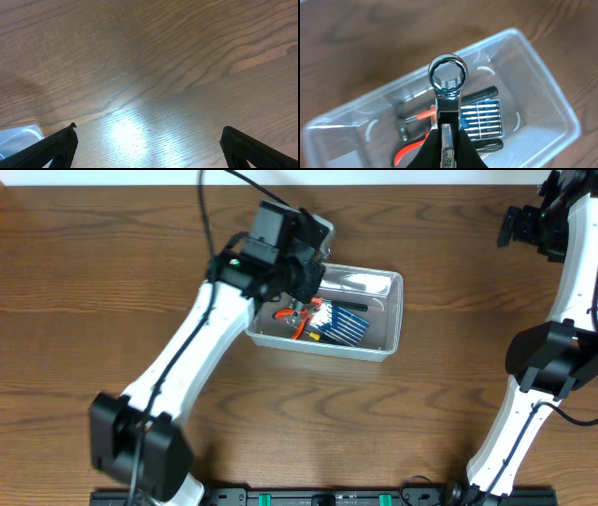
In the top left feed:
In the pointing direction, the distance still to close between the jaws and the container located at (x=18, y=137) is 15 centimetres.
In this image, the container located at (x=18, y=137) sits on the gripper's left.
